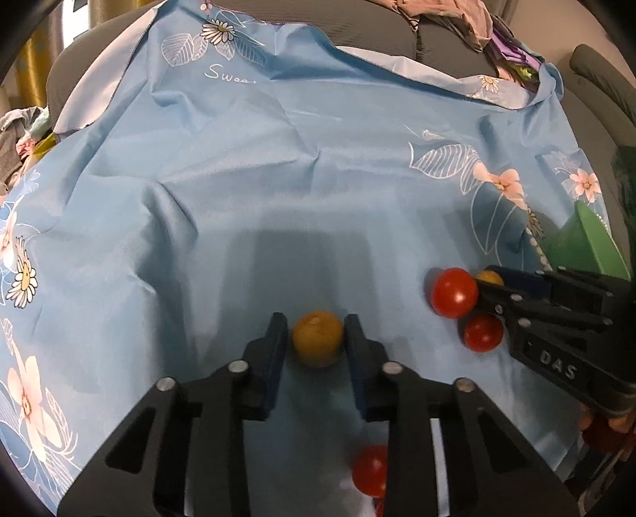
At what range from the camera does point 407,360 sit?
0.402 feet

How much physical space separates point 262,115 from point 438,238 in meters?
0.18

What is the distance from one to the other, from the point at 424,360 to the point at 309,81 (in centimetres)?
39.4

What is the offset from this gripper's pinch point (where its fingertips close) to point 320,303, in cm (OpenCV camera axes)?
(0.1, -1.1, 0.4)

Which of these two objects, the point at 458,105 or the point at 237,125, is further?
the point at 458,105

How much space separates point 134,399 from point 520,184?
1.199ft

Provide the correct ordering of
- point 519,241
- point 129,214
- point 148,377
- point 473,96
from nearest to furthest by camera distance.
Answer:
point 148,377 → point 129,214 → point 519,241 → point 473,96

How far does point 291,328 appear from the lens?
124 millimetres

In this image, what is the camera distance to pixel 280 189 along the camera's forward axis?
157 millimetres

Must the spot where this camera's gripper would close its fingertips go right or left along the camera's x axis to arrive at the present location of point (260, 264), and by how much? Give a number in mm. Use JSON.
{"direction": "left", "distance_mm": 34}

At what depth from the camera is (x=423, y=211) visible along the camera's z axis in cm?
17.9

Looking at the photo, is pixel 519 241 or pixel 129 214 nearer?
pixel 129 214

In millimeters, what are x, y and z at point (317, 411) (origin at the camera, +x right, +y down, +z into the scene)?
(-1, 75, 104)

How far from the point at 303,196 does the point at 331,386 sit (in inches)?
4.75

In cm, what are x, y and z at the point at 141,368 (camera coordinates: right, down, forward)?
(-7.5, 4.6, 7.5)

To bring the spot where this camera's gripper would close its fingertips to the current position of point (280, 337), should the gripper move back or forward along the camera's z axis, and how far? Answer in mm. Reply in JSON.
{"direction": "back", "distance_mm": 33}

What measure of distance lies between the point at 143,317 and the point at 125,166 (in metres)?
0.16

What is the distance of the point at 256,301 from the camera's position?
12.9 cm

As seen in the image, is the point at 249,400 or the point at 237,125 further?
the point at 237,125

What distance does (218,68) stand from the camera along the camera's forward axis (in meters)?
0.27

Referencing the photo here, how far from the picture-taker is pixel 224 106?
20.8 centimetres

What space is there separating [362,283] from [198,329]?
97mm

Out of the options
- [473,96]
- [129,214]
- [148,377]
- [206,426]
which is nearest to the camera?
[206,426]

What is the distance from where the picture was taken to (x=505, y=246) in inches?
6.67

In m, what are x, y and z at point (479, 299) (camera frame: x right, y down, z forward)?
(0.100, 0.024, 0.126)

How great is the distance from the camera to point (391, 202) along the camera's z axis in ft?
0.58

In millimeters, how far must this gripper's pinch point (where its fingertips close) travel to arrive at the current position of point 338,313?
13
